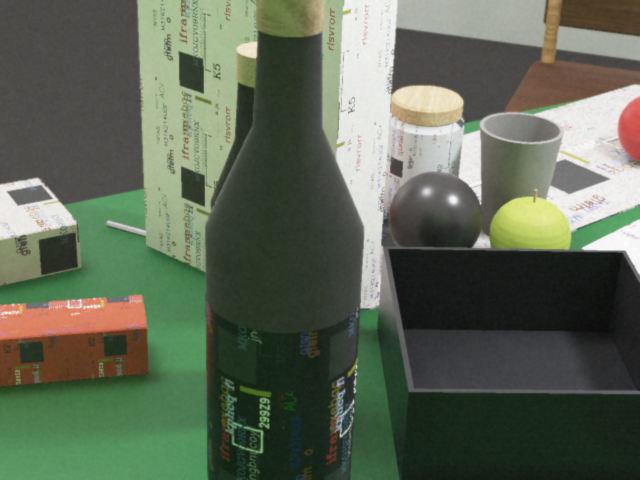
| the spot at (273, 29) camera range | 50.4 centimetres |
| farther of the spot at (537, 100) and the ball near (435, 212) | The spot at (537, 100) |
| distance from the cup near (515, 159) to the jar near (422, 135) | 7.5 centimetres |
| depth order the cup near (515, 159) vs the spot at (6, 26) - farther | The spot at (6, 26) |
